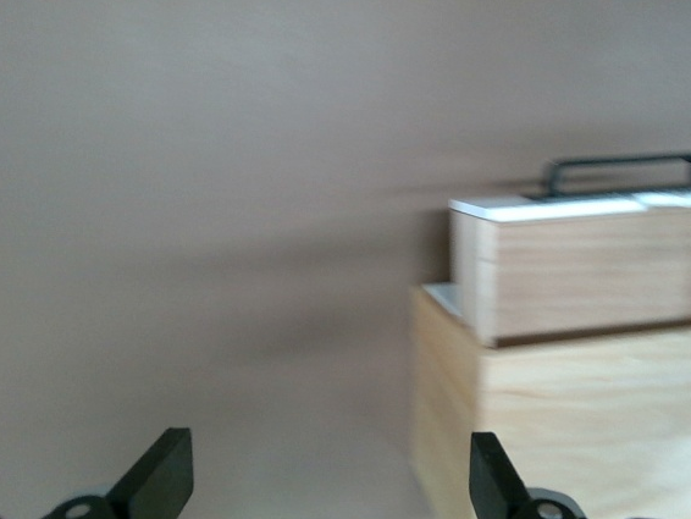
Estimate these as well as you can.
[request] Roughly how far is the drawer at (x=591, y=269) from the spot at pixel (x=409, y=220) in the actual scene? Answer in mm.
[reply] 210 mm
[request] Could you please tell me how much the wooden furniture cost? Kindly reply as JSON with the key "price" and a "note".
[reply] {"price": null, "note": "The price can't be told from the photo."}
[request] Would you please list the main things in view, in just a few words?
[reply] Wooden boxes, black handle-like bar, plain wall, gripper fingers.
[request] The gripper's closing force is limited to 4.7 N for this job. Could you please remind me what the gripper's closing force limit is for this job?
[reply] The closing force limit is 4.7 N.
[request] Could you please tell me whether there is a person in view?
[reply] No, there isn't.
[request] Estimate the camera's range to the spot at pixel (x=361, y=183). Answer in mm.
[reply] 540 mm
